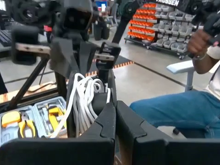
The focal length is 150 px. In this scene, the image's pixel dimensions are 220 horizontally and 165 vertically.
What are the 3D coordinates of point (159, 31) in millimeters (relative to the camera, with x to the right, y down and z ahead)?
(1120, -1148, 3443)

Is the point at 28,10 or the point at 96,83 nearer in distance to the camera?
the point at 96,83

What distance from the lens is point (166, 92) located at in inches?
82.97

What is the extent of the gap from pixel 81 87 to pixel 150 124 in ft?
0.22

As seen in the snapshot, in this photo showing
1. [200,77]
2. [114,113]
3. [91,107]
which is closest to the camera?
[114,113]

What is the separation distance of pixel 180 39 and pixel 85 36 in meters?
3.39

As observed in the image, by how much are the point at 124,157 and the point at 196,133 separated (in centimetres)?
73.6

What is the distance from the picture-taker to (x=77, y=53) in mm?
243

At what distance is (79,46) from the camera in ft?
0.81

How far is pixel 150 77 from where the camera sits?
2467 millimetres

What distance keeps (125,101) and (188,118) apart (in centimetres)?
122.2

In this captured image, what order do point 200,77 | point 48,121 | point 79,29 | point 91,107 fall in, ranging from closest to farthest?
1. point 91,107
2. point 79,29
3. point 48,121
4. point 200,77

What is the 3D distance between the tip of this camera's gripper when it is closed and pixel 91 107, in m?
0.02

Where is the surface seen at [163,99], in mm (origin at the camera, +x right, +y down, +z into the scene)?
(262, 83, 749)

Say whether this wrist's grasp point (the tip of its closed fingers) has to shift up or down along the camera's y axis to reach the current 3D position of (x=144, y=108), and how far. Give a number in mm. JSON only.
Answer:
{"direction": "down", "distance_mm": 105}

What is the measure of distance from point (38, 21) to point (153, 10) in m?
3.63

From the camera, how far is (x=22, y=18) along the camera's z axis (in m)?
0.28

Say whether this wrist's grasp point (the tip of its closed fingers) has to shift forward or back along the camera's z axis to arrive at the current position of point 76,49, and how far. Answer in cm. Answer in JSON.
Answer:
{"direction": "forward", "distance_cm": 13.9}

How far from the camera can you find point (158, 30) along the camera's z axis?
11.216 feet

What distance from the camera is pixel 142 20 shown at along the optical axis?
3667 millimetres

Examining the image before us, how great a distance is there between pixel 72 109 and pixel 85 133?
0.06m

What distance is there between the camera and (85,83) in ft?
0.42

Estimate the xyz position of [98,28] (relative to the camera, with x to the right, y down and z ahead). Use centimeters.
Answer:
(-36.4, -163.8, 451.5)

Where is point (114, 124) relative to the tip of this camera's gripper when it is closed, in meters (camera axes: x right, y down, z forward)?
(-0.001, 0.000, -0.038)

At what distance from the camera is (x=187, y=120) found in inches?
26.74

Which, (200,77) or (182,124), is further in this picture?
(200,77)
